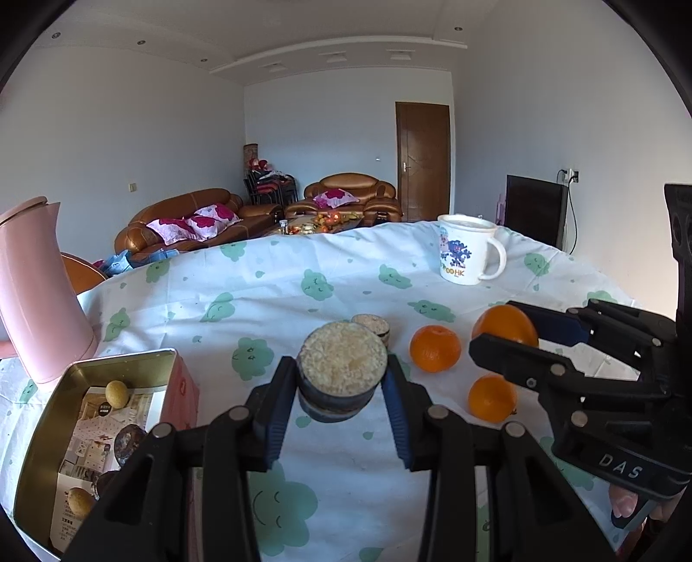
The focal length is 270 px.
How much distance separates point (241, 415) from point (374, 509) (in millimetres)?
112

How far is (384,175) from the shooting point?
3893 millimetres

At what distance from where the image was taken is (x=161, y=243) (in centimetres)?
193.1

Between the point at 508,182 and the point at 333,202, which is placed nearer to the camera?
the point at 508,182

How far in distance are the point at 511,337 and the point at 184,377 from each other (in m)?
0.228

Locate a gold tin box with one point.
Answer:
(99, 415)

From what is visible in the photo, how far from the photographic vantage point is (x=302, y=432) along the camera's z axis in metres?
0.173

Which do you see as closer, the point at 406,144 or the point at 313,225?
the point at 313,225

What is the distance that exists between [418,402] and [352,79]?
4.742 meters

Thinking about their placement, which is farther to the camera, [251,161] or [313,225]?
[251,161]

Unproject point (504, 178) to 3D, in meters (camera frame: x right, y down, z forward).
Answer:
(1.657, -1.165, 2.064)

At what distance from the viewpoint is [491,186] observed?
2.436 meters

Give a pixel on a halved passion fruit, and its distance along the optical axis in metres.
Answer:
(341,363), 0.106 metres

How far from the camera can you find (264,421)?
0.074m

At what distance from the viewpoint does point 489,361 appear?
11.1 centimetres

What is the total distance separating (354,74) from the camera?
3183 mm

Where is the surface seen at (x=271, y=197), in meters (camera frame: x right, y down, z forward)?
(-1.019, -1.497, 3.761)

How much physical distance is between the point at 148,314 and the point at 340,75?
4.667m

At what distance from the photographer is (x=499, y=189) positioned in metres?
2.239
